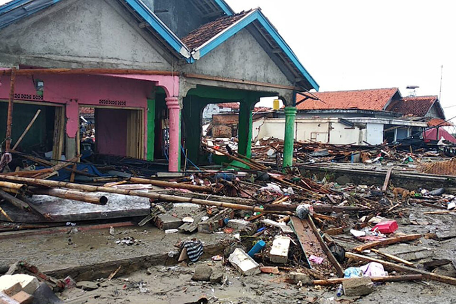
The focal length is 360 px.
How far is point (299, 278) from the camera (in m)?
4.96
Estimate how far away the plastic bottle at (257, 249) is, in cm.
581.2
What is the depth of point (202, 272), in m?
4.95
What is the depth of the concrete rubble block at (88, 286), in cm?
460.2
